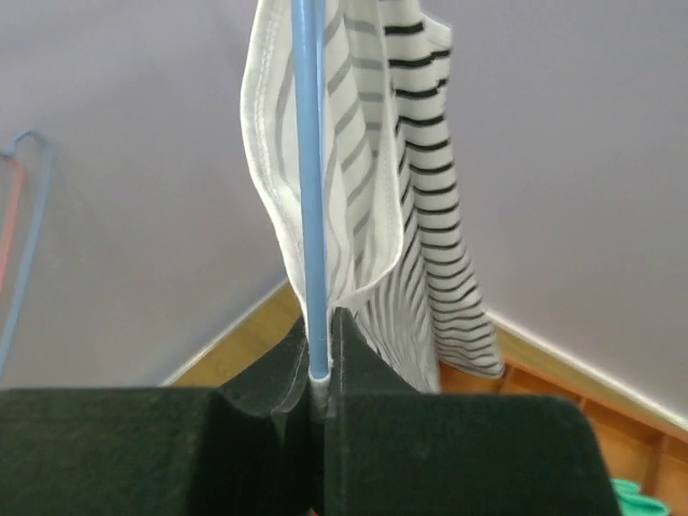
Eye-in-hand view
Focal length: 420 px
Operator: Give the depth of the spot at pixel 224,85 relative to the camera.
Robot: Around 56.3cm.
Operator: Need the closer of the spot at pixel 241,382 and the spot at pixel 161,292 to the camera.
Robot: The spot at pixel 241,382.
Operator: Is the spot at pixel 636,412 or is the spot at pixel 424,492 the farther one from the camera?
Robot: The spot at pixel 636,412.
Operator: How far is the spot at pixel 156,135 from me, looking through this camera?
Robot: Around 52.5cm.
